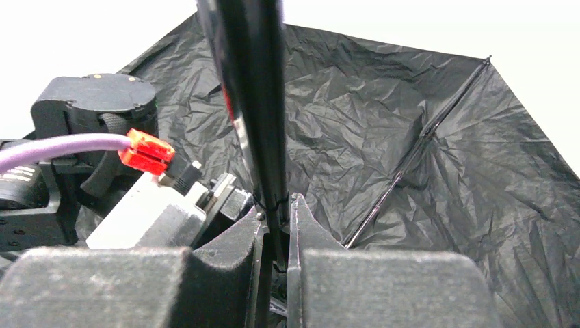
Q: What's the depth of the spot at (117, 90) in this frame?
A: 19.9 centimetres
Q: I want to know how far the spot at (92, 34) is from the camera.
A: 44.0 centimetres
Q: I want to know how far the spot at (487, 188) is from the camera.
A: 43.5 centimetres
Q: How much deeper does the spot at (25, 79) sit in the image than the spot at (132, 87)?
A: 23.7 centimetres
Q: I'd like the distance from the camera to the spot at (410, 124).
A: 48.4 centimetres
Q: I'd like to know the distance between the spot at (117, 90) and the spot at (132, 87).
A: 1.0 centimetres
